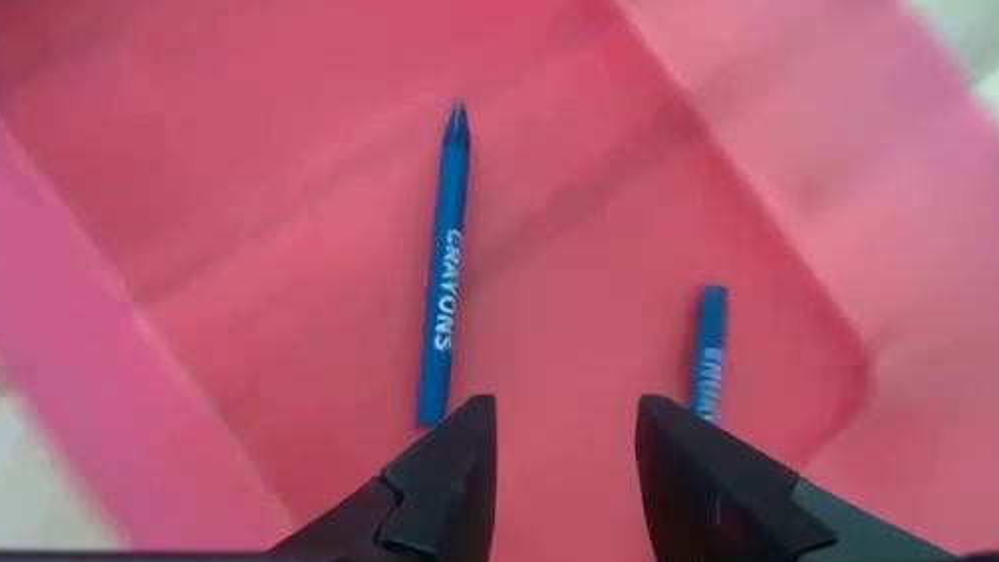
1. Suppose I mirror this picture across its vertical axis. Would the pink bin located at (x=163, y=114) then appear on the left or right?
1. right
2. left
1
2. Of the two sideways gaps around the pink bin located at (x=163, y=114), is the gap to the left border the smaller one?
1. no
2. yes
2
